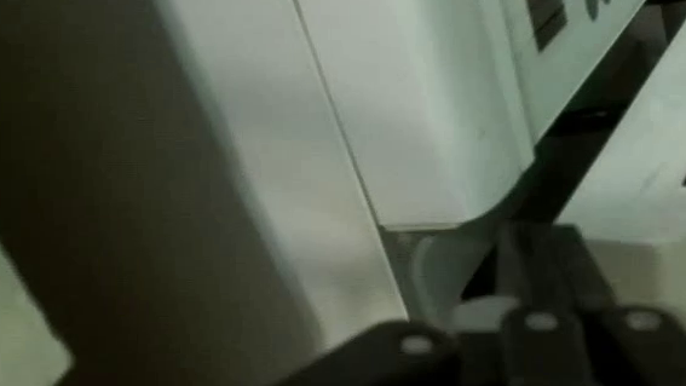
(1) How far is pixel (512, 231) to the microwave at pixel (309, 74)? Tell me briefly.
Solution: About 5.5 cm.
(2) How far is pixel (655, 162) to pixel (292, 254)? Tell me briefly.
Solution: About 8.8 cm.
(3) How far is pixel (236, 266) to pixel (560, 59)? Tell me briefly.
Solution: About 9.9 cm.
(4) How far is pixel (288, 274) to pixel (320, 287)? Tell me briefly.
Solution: About 0.9 cm.
